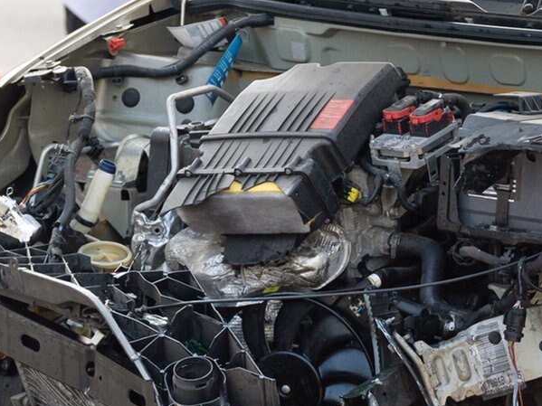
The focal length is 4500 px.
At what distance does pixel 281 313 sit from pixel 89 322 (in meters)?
0.54

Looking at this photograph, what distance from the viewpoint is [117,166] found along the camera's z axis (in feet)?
32.9

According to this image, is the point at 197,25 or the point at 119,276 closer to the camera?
the point at 119,276

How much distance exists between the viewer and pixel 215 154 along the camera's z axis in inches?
364

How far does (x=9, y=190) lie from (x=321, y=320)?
1751mm

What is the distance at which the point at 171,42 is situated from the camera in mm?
10948

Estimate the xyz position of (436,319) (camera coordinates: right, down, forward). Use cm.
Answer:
(32, 23, 872)

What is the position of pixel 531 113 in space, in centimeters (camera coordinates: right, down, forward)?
(53, -18, 917)

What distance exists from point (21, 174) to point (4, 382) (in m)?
0.87

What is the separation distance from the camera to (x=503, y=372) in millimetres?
8475

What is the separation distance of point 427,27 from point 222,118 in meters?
0.52

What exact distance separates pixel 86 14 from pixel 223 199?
721cm

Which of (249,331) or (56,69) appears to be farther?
(56,69)

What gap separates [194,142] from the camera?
969cm

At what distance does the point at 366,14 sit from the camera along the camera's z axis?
9940 mm

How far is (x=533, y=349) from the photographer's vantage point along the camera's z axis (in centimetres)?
856

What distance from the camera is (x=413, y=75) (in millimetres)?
9989

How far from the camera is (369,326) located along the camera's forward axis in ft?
28.6

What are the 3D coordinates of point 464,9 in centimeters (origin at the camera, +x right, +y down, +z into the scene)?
(42, -42, 969)

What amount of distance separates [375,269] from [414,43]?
1.05 m
